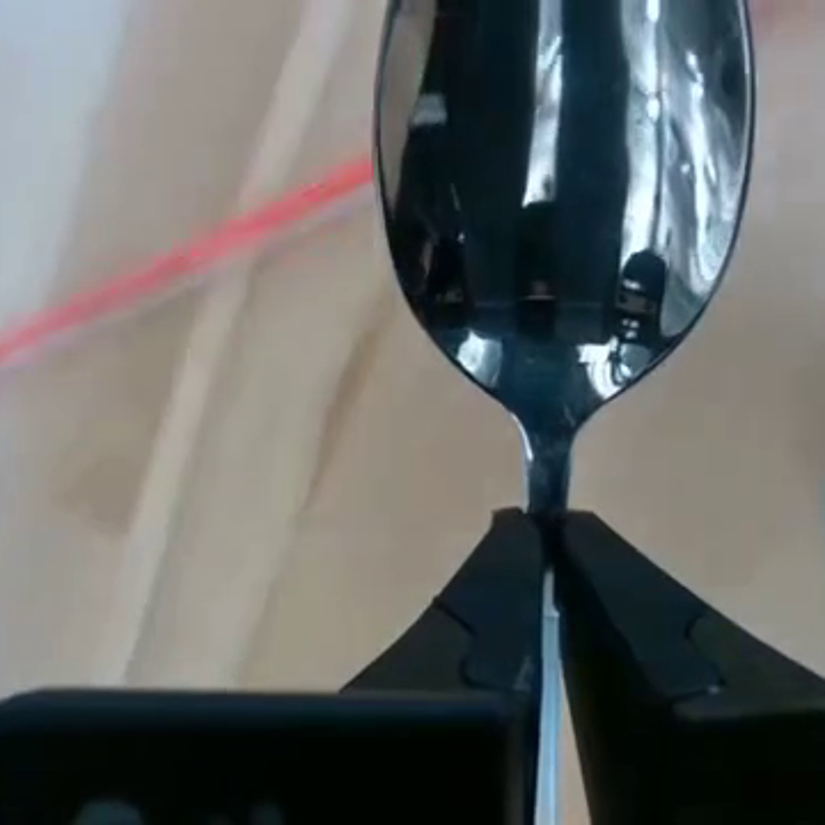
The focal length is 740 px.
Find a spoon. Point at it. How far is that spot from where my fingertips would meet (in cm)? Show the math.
Where the fingertips would meet: pixel (522, 548), depth ≈ 11.0 cm
Spoon: pixel (567, 104), depth ≈ 8.9 cm
Ahead = object depth - fingertip depth = 8.9 - 11.0 = -2.1 cm
Right of the fingertips ≈ 0.4 cm
Down from the fingertips ≈ -5.7 cm
Straight-line distance = sqrt(ahead^2 + right^2 + down^2) = sqrt((-2.1)^2 + 0.4^2 + (-5.7)^2) = 6.1 cm
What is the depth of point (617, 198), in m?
0.091
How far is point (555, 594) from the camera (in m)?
0.086
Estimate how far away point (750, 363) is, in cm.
14.8
